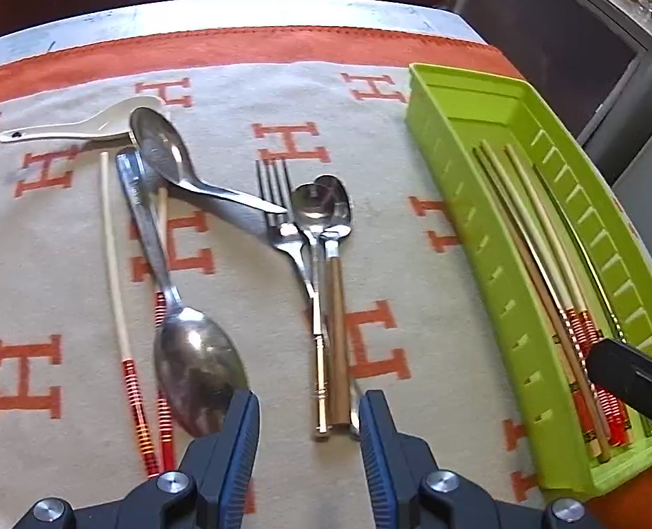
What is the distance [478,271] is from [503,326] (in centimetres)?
3.9

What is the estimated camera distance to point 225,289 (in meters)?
0.215

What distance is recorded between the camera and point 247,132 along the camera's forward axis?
0.283m

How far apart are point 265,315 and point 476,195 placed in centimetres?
13.4

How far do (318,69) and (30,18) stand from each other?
2.760 ft

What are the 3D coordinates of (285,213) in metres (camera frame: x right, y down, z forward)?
(-0.023, -0.030, 0.242)

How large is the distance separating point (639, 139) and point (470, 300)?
2.197 feet

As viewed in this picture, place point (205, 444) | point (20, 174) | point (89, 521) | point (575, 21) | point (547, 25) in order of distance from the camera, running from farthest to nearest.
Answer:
point (547, 25) > point (575, 21) > point (20, 174) > point (205, 444) > point (89, 521)

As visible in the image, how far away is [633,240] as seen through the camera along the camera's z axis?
0.737ft

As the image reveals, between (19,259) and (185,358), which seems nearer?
(185,358)

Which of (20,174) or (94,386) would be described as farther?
(20,174)

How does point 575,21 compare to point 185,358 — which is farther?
point 575,21

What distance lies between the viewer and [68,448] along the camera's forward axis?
0.156m

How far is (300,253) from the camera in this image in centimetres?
23.2

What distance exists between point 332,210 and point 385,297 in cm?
5.9

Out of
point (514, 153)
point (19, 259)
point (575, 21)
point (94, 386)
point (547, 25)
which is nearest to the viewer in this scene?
point (94, 386)

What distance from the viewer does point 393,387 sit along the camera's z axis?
20.0 centimetres

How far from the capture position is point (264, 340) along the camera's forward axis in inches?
8.02

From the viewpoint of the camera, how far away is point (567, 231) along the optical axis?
0.916ft

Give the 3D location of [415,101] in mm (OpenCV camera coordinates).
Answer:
(66, -119, 289)

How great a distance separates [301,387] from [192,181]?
0.457 ft

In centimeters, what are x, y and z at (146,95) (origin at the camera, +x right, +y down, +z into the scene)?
(-14.0, -13.5, 29.5)

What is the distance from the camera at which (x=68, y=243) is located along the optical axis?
21.5cm
